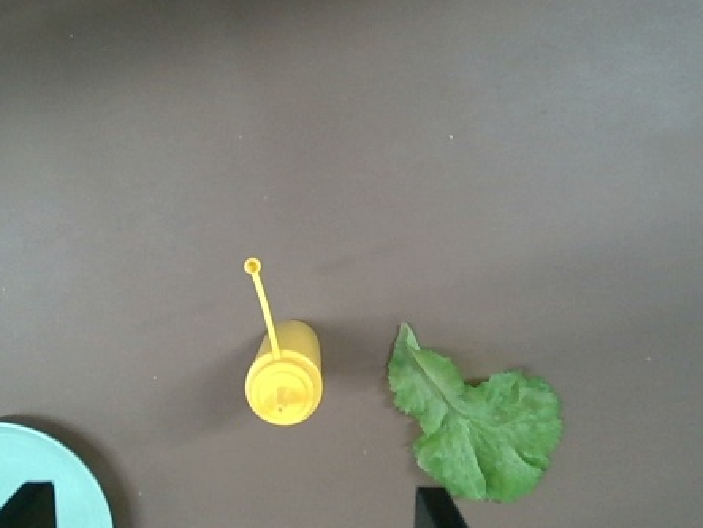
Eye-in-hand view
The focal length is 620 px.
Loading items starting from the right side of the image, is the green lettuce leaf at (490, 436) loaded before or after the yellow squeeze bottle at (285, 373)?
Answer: before
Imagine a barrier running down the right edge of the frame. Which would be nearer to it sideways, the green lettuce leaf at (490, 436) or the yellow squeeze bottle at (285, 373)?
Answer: the green lettuce leaf
